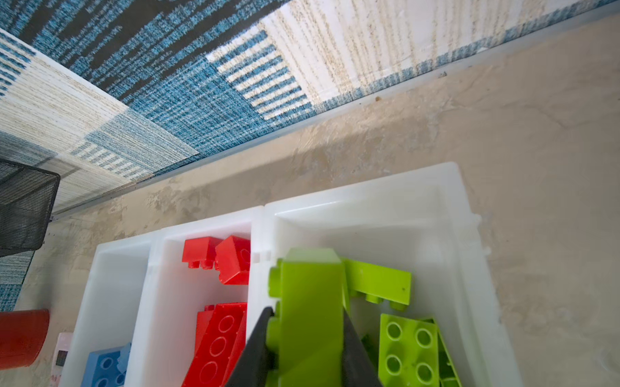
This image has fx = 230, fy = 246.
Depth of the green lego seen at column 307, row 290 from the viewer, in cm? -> 7.2cm
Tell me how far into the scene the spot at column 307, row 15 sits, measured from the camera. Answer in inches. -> 7.9in
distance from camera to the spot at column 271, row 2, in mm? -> 190mm
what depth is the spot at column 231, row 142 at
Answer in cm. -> 35.3cm
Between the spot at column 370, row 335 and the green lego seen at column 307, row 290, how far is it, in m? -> 0.138m
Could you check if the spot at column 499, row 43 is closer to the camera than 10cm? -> no
